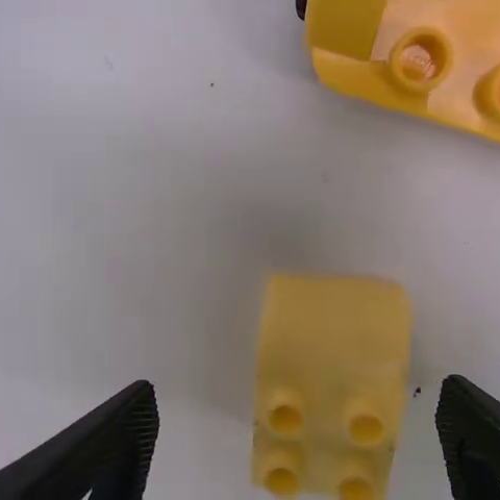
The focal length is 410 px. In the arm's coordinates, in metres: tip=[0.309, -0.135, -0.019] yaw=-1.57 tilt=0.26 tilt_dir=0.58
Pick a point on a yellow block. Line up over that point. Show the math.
Yellow block: at (330, 366)
Going straight down, the gripper lands at: (298, 401)
Offset right in the picture ≈ 0.008 m
Offset up in the picture ≈ 0.013 m
Picture right, in the arm's axes = (cos(yaw), sin(yaw)) = (cos(-1.57), sin(-1.57)) = (0.001, -1.000)
Picture up, in the arm's axes = (-sin(yaw), cos(yaw)) = (1.000, 0.001)
Move = offset right × picture right + offset up × picture up = 0.008 × (0.001, -1.000) + 0.013 × (1.000, 0.001) = (0.013, -0.008) m
Target = tip + move = (0.309, -0.135) + (0.013, -0.008) = (0.322, -0.143) m
Length of the move = √(0.013² + (-0.008)²) = 0.015 m
Lined up before moving (within 0.02 m)? 0.015 < 0.02, so yes
